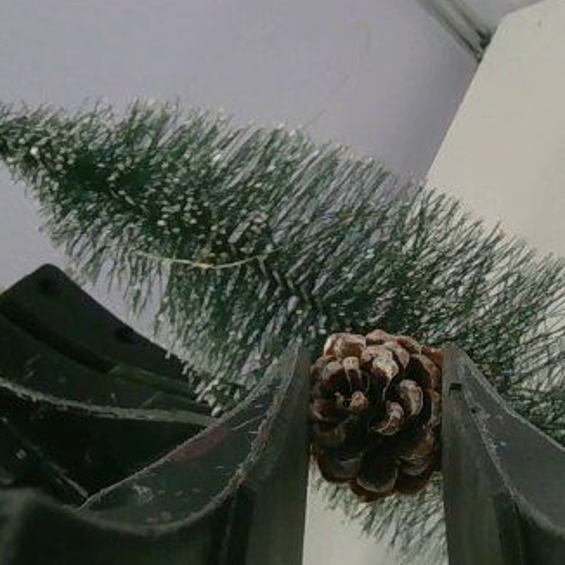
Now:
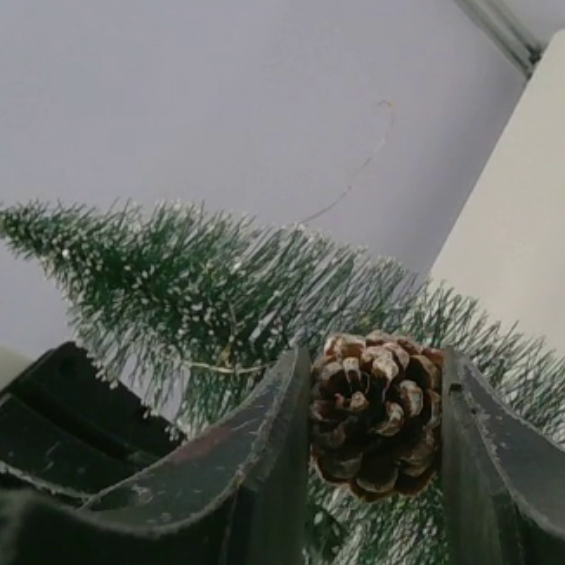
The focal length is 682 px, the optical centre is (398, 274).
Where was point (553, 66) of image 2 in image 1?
[503, 47]
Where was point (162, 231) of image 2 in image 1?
[136, 130]
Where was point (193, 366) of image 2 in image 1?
[173, 262]
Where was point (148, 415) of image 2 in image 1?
[131, 336]
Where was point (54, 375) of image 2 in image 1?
[34, 294]
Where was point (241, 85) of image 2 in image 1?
[196, 68]
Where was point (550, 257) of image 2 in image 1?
[508, 225]
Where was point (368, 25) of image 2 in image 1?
[321, 10]
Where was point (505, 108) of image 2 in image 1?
[458, 92]
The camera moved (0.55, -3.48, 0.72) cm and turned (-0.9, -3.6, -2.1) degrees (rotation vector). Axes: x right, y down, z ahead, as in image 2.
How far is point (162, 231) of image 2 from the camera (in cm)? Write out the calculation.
Match in image 1: (136, 130)
Lens distortion: small
Without the rotation = (136, 130) rotated by (0.9, 3.6, 2.1) degrees = (189, 113)
Shift in y = 113 - 231 = -118 px
Pixels from centre = 113 - 274 = -161 px
Depth = (focal length × move down - pixels from centre × move ahead) / shift = (682 × (-3.48) - (-161) × 0.72) / (-118) = (-2373.36 - (-115.92)) / (-118) = -2257.44 / (-118) = 19.1 cm
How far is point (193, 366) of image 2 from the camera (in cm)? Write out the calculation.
Match in image 1: (173, 262)
Lens distortion: small
Without the rotation = (173, 262) rotated by (0.9, 3.6, 2.1) degrees = (220, 244)
Shift in y = 244 - 366 = -122 px
Pixels from centre = 244 - 274 = -30 px
Depth = (focal length × move down - pixels from centre × move ahead) / shift = (682 × (-3.48) - (-30) × 0.72) / (-122) = (-2373.36 - (-21.6)) / (-122) = -2351.76 / (-122) = 19.3 cm
